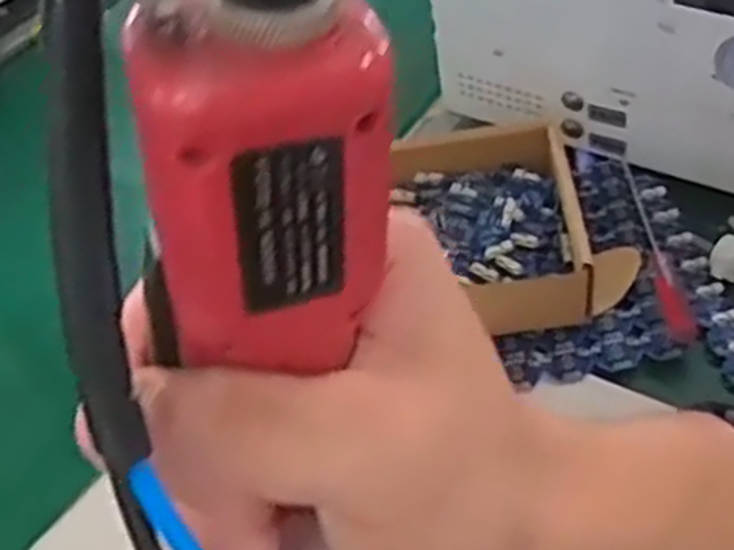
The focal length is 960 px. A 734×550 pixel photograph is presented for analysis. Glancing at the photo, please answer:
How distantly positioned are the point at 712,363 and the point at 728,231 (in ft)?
0.332

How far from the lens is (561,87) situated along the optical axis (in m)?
0.654

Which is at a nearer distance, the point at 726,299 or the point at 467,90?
the point at 726,299

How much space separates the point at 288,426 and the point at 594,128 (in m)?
0.527

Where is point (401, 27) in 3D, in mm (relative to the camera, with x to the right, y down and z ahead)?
(48, -356, 1363)

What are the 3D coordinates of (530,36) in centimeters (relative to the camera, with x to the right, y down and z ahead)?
(11.1, -16.3, 63.7)

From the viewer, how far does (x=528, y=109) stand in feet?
2.242

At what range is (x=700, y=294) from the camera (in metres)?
0.589

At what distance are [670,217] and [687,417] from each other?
380 millimetres

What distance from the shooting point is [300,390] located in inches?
7.27

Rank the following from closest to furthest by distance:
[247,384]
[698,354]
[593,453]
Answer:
[247,384] < [593,453] < [698,354]

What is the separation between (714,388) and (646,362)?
1.68 inches

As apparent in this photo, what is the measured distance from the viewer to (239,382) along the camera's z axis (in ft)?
0.603

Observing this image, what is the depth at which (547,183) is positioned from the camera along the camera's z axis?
0.630 m

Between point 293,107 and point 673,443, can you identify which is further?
point 673,443

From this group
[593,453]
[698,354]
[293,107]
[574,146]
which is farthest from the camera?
[574,146]

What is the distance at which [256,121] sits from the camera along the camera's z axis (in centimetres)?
14.6

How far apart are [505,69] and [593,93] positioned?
67 millimetres

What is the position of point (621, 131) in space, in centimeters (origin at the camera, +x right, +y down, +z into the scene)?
(17.8, -10.0, 65.0)

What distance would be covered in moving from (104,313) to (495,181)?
1.660 ft

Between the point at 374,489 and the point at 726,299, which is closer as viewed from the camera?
the point at 374,489

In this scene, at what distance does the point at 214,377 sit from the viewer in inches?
7.30

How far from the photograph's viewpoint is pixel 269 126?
147 mm
